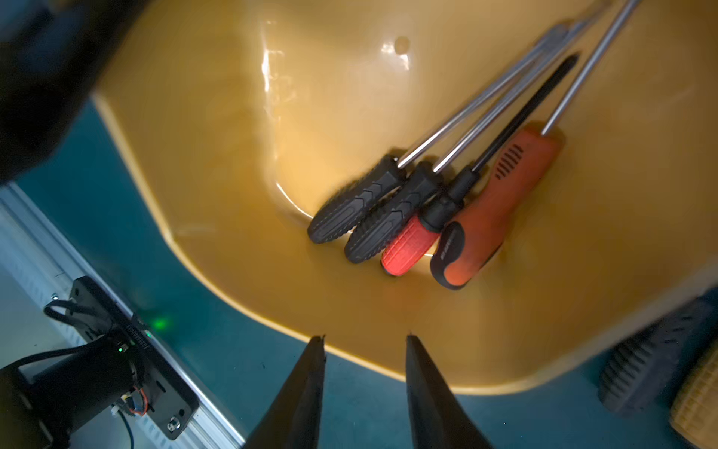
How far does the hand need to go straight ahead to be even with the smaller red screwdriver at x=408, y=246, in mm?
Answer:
56 mm
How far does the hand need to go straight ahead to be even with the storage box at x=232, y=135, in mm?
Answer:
70 mm
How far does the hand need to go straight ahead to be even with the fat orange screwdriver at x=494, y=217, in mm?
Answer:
45 mm
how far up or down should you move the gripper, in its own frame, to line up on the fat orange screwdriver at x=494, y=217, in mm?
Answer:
Up 35 mm
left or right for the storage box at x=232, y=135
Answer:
Left
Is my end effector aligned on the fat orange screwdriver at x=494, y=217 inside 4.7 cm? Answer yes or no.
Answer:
No
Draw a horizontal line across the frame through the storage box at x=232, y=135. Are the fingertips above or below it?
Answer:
Below
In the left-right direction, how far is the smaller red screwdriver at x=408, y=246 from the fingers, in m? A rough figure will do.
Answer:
Right 0.03 m
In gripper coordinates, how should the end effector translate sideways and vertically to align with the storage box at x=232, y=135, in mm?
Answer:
Left 65 mm, up 66 mm
